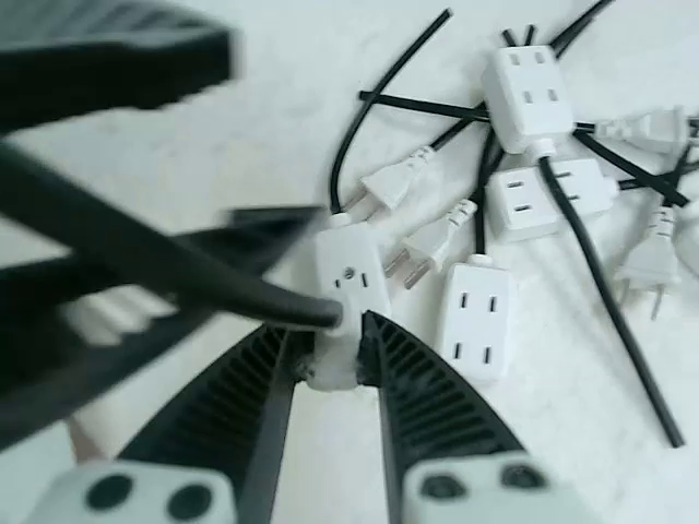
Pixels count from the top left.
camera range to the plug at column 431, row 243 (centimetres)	24.0
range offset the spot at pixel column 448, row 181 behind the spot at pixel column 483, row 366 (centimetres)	5.1
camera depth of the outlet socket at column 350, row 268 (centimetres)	24.0
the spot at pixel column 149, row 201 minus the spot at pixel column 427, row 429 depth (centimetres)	19.2
